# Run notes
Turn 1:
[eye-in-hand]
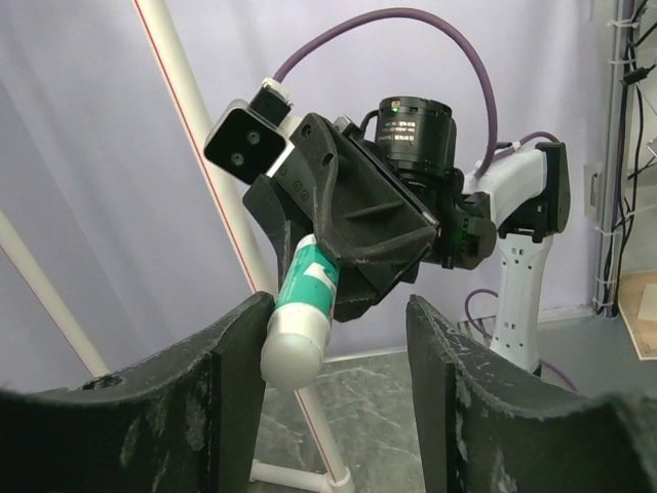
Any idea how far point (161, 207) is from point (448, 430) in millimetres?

Approximately 881 mm.

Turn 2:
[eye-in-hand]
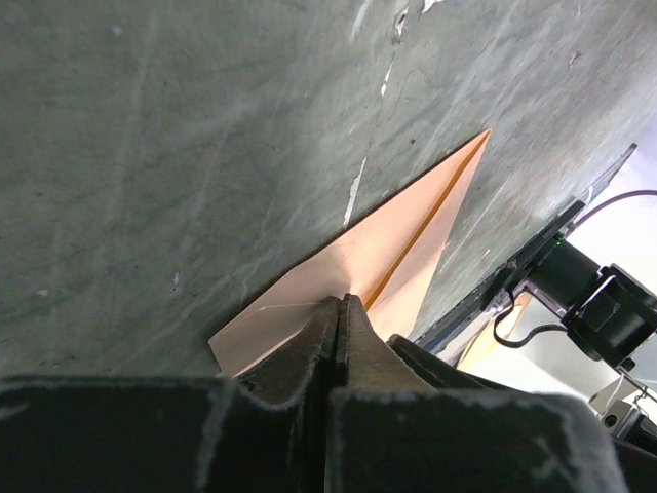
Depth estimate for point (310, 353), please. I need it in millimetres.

Approximately 92 mm.

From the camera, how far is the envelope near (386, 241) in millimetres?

Approximately 149 mm.

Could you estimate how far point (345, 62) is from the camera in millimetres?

Approximately 79 mm.

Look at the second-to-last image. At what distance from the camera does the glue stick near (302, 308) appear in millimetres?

Approximately 131 mm.

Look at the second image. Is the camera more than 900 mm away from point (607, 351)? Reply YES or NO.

NO.

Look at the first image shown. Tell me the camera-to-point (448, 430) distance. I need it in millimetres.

Approximately 82 mm.

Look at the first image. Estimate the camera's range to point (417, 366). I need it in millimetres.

Approximately 122 mm.

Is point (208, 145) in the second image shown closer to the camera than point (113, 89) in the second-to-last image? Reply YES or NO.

YES.

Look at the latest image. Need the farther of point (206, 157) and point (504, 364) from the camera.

Point (504, 364).

